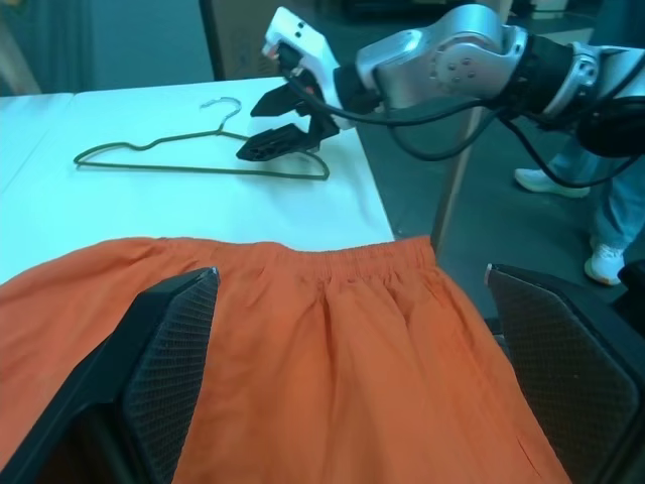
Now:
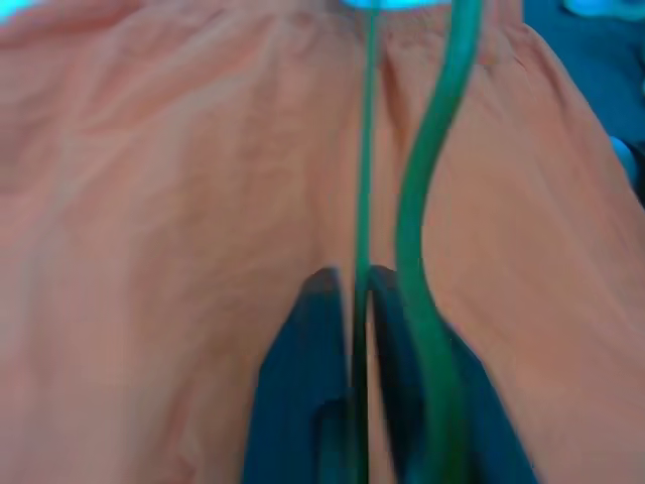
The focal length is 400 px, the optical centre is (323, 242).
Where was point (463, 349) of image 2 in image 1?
on the gripper
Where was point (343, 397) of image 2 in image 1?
on the gripper
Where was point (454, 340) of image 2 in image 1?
on the gripper
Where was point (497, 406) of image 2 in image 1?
on the gripper
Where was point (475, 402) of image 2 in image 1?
on the gripper
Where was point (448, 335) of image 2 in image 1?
on the gripper
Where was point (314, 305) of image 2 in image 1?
on the gripper
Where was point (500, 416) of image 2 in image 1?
on the gripper
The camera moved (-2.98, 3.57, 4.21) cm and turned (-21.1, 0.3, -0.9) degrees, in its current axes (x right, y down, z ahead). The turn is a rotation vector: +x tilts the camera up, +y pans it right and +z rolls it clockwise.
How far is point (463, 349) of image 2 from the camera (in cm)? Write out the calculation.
In image 1: it moves with the camera, so can't triangulate
Estimated depth ≈ 7.1 cm
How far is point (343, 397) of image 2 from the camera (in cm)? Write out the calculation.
In image 1: it moves with the camera, so can't triangulate
Estimated depth ≈ 6.2 cm
